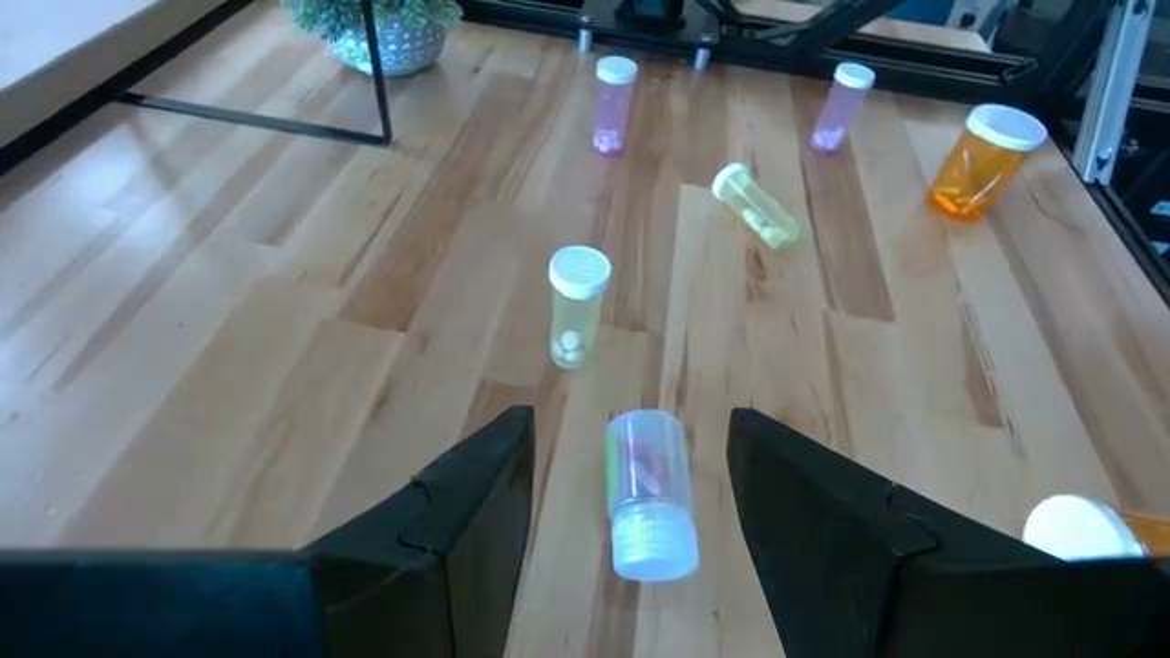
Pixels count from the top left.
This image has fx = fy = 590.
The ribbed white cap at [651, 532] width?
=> Something like 0.031 m.
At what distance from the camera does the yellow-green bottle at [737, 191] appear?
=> About 0.390 m from the camera.
